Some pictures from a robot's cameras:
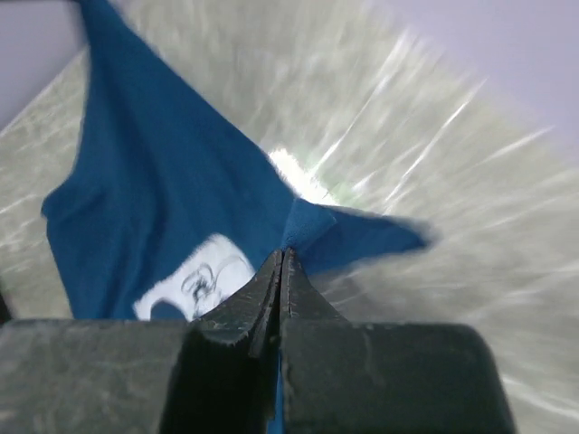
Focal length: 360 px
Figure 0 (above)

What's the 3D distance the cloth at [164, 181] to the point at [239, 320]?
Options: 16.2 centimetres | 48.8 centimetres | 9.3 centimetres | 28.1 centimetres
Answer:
48.8 centimetres
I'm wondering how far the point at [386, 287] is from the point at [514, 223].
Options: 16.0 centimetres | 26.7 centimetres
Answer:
16.0 centimetres
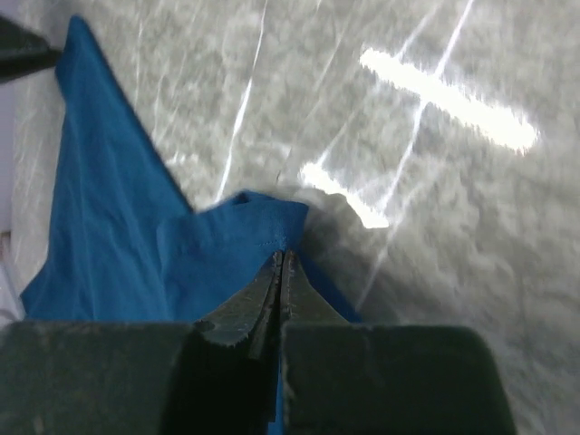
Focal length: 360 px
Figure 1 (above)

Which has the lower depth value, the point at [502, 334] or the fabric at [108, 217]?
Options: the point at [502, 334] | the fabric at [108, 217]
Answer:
the point at [502, 334]
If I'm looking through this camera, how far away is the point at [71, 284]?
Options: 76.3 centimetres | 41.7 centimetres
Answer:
41.7 centimetres
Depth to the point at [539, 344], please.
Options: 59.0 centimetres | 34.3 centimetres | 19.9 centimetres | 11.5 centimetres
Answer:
11.5 centimetres
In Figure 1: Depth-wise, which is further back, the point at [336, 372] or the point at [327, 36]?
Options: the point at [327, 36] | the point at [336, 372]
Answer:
the point at [327, 36]
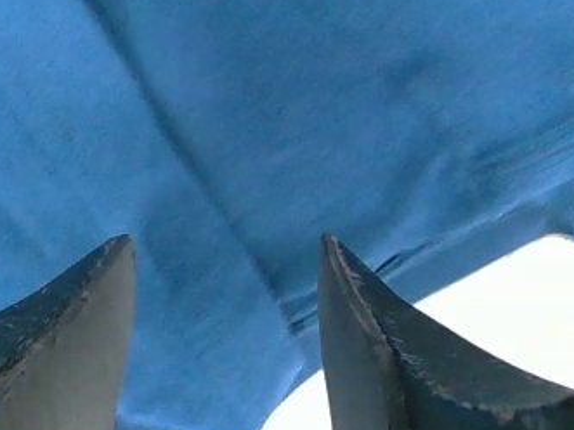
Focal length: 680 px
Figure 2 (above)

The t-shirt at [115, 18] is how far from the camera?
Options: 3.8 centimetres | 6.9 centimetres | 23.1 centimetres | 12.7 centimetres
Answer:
12.7 centimetres
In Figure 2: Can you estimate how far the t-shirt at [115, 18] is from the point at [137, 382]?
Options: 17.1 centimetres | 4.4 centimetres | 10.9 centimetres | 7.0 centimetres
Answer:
10.9 centimetres
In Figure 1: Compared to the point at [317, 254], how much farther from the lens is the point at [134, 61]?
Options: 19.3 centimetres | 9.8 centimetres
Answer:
9.8 centimetres
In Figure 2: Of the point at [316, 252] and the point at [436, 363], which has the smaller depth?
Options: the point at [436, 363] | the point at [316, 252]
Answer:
the point at [436, 363]
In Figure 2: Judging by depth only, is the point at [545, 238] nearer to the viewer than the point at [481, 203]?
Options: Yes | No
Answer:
No
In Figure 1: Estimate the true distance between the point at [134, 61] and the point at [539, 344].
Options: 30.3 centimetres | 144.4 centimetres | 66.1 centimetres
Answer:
30.3 centimetres
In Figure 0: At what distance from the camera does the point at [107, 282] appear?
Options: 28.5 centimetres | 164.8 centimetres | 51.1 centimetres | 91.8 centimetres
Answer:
51.1 centimetres
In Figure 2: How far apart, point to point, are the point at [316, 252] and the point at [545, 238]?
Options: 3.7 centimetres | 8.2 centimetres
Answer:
8.2 centimetres
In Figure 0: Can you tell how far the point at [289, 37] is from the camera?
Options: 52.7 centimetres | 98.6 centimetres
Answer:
52.7 centimetres
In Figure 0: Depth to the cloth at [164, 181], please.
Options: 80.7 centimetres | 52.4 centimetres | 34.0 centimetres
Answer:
52.4 centimetres
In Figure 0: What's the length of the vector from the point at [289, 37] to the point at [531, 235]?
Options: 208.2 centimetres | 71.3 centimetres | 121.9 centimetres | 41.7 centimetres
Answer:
41.7 centimetres
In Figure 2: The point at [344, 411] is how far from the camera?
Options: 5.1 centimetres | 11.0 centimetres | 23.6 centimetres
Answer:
11.0 centimetres
